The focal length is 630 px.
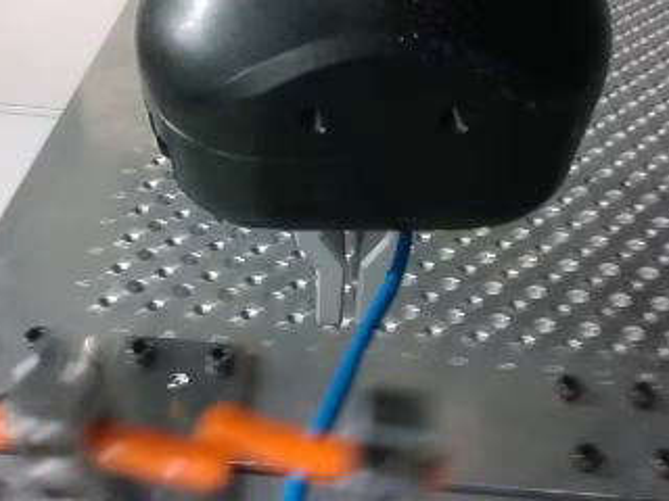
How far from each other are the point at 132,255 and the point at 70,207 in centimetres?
4.7

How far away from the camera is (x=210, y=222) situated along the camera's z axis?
12.18 inches

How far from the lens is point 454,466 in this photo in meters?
0.232

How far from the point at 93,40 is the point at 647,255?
1.389 metres

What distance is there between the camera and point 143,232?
29.8cm

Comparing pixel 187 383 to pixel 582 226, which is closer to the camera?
pixel 187 383

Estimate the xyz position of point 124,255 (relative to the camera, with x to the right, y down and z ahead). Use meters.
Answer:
(-0.096, 0.002, 0.286)

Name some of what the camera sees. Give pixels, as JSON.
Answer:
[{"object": "blue cable", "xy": [360, 349]}]

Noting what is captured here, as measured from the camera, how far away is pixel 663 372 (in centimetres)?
27.7

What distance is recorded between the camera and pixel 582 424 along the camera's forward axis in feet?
0.828

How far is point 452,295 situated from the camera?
0.963ft

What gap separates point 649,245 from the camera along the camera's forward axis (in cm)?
33.7

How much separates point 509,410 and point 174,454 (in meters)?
0.129

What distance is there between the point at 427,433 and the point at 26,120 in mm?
1579

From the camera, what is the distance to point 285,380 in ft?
0.815

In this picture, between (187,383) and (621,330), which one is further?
(621,330)

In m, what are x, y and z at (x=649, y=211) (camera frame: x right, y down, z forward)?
(0.170, -0.021, 0.356)

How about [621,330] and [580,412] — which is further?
[621,330]
